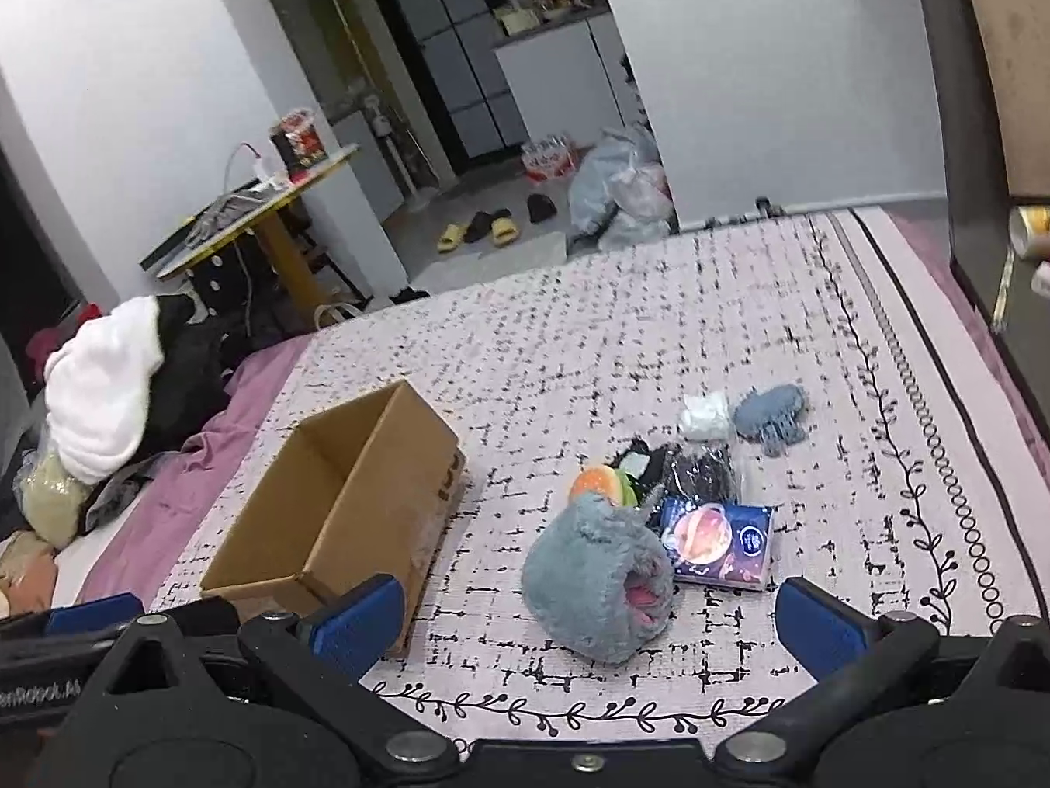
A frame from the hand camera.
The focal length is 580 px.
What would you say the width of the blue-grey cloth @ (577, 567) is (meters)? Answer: 0.084 meters
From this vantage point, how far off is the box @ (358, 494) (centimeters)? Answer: 36.3 centimeters
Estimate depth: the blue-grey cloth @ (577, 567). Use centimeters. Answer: 31.7 centimeters
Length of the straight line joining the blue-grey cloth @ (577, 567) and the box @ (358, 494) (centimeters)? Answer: 15.8 centimeters
